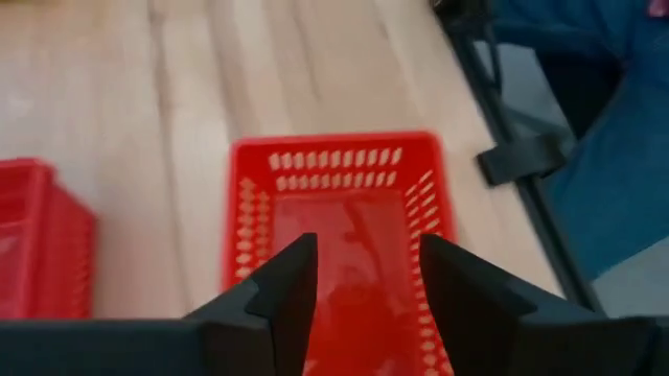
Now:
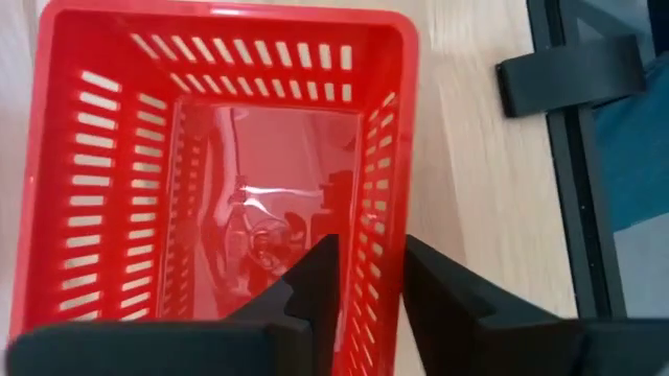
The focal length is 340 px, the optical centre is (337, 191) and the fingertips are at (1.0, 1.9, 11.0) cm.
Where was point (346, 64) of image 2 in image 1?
[394, 161]
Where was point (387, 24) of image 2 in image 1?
[422, 138]
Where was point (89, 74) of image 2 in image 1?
[246, 179]
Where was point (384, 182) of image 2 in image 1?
[430, 227]
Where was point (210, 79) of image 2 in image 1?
[304, 179]
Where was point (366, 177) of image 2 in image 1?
[411, 230]
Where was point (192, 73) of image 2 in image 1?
[294, 176]
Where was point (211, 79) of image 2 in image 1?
[304, 179]
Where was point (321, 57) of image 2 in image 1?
[380, 158]
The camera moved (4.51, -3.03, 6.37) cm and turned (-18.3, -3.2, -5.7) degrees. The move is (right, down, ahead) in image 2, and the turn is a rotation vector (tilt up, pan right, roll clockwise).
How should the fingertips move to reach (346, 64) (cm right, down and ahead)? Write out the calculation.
Same point in image 1: (394, 161)
Lens distortion: small
Without the rotation = (394, 161) rotated by (18.3, 3.2, 5.7) degrees = (428, 51)
Parallax in x = 428 - 346 = 82 px
Pixels from centre = 428 - 337 = 91 px
Depth = (focal length * move right - pixels from centre * move ahead) / parallax = (340 * 4.51 - 91 * 6.37) / 82 = (1533.4 - 579.67) / 82 = 953.73 / 82 = 11.6 cm
Right of the camera = (x - centre x) * depth / focal length = (346 - 337) * 11.6 / 340 = 0.3 cm
Down from the camera = (y - centre y) * depth / focal length = (64 - 191) * 11.6 / 340 = -4.3 cm
Offset = (right, down, depth) - fingertips = (0.3, -4.3, 11.6) - (1.0, 1.9, 11.0) = (-0.7, -6.2, 0.6) cm
If I closed now, would that point be between the fingertips? no
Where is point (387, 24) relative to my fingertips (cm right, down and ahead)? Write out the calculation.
Same point in image 1: (422, 138)
Lens distortion: small
Without the rotation = (422, 138) rotated by (18.3, 3.2, 5.7) degrees = (464, 26)
Parallax in x = 464 - 387 = 77 px
Pixels from centre = 464 - 337 = 127 px
Depth = (focal length * move right - pixels from centre * move ahead) / parallax = (340 * 4.51 - 127 * 6.37) / 77 = (1533.4 - 808.99) / 77 = 724.41 / 77 = 9.4 cm
Right of the camera = (x - centre x) * depth / focal length = (387 - 337) * 9.4 / 340 = 1.4 cm
Down from the camera = (y - centre y) * depth / focal length = (24 - 191) * 9.4 / 340 = -4.6 cm
Offset = (right, down, depth) - fingertips = (1.4, -4.6, 9.4) - (1.0, 1.9, 11.0) = (0.4, -6.5, -1.6) cm
If I closed now, would that point be between the fingertips? no
